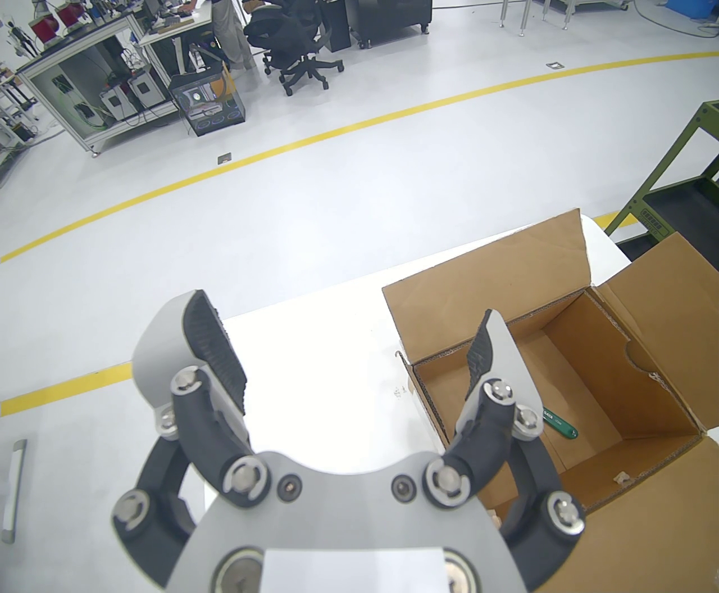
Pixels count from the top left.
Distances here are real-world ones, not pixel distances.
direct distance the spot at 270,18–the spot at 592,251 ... 288.3 centimeters.
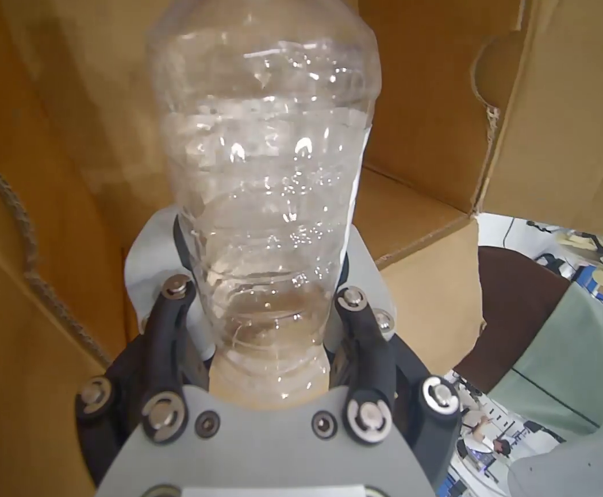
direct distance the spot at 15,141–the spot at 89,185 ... 10.7 centimeters.
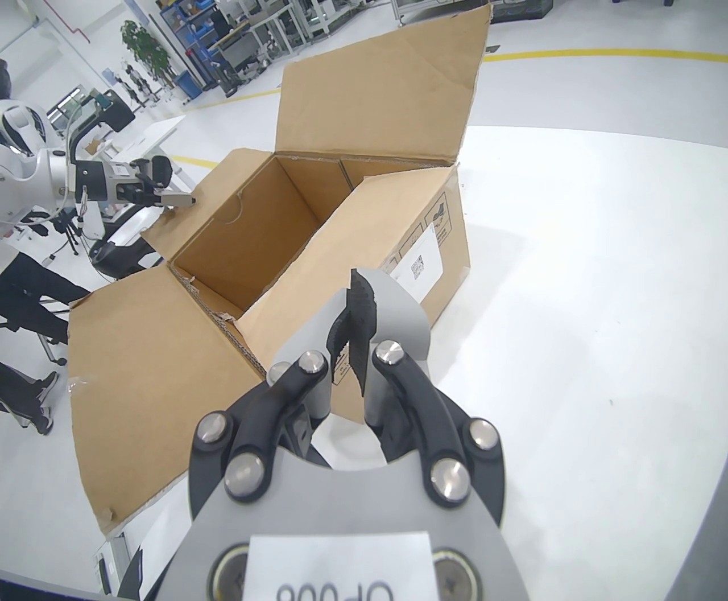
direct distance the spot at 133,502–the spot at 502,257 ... 40.9 centimeters.
